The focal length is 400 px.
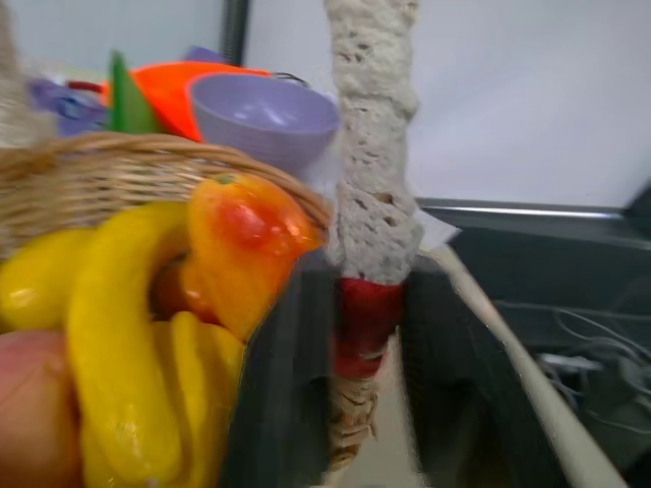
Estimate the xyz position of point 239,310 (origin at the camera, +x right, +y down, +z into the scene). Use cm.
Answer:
(-3.2, 2.6, 15.8)

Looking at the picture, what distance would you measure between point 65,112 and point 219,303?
0.980ft

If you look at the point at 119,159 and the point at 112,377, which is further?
the point at 119,159

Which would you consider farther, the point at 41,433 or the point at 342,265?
the point at 41,433

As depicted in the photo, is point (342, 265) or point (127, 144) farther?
point (127, 144)

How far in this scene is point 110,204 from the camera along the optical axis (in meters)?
0.210

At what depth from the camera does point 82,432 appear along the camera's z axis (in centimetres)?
13.0

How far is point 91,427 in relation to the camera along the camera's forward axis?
125mm

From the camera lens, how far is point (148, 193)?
213mm

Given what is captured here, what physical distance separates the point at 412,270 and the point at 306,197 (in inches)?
5.09

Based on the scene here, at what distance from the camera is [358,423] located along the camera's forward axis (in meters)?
0.118

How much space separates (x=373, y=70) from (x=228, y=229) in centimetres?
10.3

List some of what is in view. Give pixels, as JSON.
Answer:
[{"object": "purple bowl", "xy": [260, 116]}]

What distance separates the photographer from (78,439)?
0.131 m

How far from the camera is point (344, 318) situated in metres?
0.081

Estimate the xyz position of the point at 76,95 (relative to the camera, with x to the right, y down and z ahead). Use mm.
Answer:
(-228, -139, 372)

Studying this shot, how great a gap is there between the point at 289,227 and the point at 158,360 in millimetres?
70

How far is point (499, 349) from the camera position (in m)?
0.066
